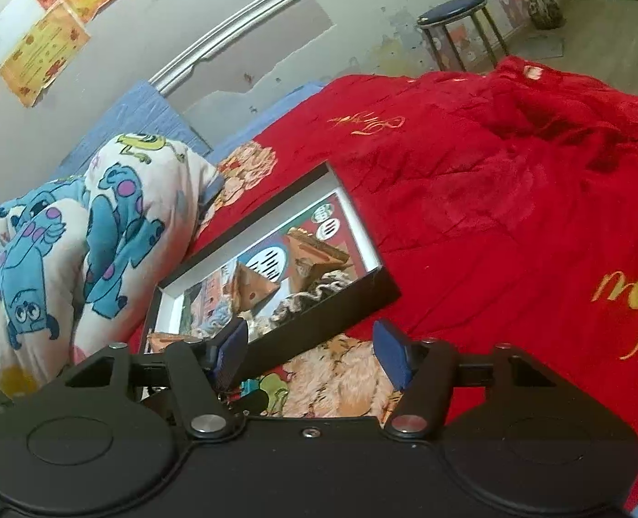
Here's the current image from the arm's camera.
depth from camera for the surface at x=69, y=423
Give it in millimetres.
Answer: 46 mm.
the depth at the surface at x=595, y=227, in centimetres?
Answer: 17.8 cm.
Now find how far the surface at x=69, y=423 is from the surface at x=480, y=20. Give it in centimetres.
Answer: 200.8 cm.
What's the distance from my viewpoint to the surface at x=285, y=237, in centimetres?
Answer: 41.9 cm.
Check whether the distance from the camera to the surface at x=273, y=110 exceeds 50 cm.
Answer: Yes.
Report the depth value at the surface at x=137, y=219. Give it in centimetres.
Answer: 50.5 cm.
